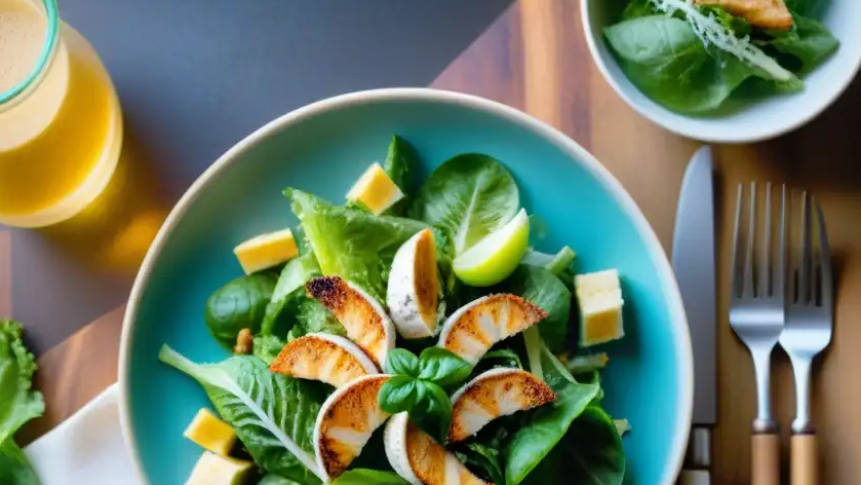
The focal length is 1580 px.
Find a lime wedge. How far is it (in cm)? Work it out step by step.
Position in the image: (495, 253)
Endpoints: (462, 281), (530, 224)
Apparent span = √((530 - 462)² + (281 - 224)²) = 89 px
Actual span ≈ 3.7 cm
Distance from the camera = focal length × actual span / apparent span = 1580 × 3.7 / 89 = 65.7 cm
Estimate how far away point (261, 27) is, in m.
0.739
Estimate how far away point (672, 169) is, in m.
0.705
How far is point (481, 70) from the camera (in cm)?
72.3
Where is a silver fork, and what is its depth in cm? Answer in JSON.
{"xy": [759, 342], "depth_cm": 69.3}
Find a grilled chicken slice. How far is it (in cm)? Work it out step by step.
Position in the image: (416, 288)
Endpoints: (416, 234), (416, 337)
Apparent span = 337 - 234 = 103 px
Actual span ≈ 4.2 cm
Distance from the camera = focal length × actual span / apparent span = 1580 × 4.2 / 103 = 64.4 cm
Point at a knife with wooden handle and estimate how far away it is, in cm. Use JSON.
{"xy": [697, 450], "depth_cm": 68.8}
